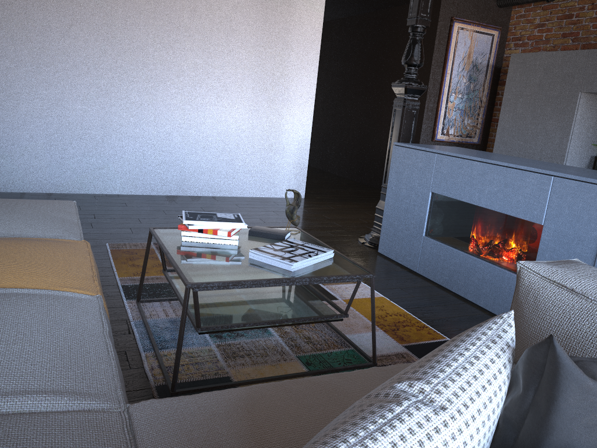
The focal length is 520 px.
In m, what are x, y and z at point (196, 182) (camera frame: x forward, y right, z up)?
(5.36, -1.06, 0.47)

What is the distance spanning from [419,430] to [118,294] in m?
2.32

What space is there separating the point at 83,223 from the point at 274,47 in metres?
2.71

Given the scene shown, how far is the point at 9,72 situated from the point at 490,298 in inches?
167

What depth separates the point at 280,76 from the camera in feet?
17.9

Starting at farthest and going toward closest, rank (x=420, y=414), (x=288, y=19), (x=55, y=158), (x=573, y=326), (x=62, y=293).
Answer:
(x=288, y=19), (x=55, y=158), (x=62, y=293), (x=573, y=326), (x=420, y=414)

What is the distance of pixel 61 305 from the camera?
1517 millimetres

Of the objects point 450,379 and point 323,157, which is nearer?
point 450,379

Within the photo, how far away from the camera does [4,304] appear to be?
1.43 metres

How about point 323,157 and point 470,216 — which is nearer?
point 470,216

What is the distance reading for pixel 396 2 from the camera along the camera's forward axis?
21.5 ft

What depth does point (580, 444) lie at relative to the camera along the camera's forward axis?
2.14ft

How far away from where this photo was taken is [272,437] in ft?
3.33

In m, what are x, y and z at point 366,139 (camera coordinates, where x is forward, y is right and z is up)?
(7.51, 0.99, 1.28)

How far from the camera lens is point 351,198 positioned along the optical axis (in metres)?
6.27

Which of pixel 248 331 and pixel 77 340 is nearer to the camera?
pixel 77 340

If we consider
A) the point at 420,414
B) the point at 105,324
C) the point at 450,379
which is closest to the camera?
the point at 420,414

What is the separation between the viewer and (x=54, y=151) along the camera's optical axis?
187 inches

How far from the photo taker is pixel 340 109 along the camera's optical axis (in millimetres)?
8172

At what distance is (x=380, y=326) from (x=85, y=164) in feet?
11.5

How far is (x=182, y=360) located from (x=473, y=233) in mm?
1864

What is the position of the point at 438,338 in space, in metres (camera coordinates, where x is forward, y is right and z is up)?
(2.49, 0.67, -0.54)

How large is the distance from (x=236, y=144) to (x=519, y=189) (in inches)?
131
